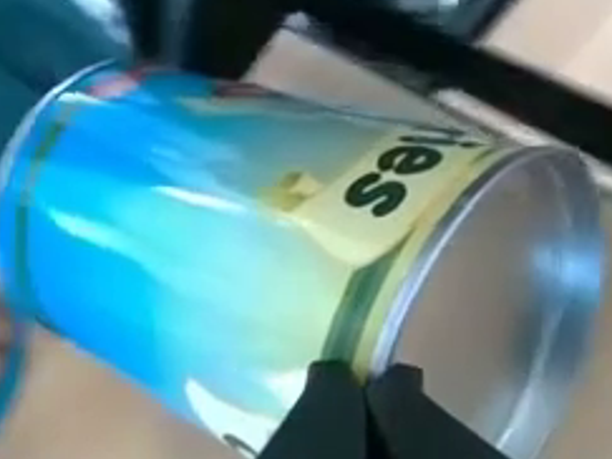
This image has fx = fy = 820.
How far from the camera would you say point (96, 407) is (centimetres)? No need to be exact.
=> 20 cm
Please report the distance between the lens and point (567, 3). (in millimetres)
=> 383 mm
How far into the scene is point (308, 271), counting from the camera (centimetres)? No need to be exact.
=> 11 cm
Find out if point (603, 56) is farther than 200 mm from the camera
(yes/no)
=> Yes
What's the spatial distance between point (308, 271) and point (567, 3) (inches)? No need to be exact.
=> 12 in
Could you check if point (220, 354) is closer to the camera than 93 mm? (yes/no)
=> No
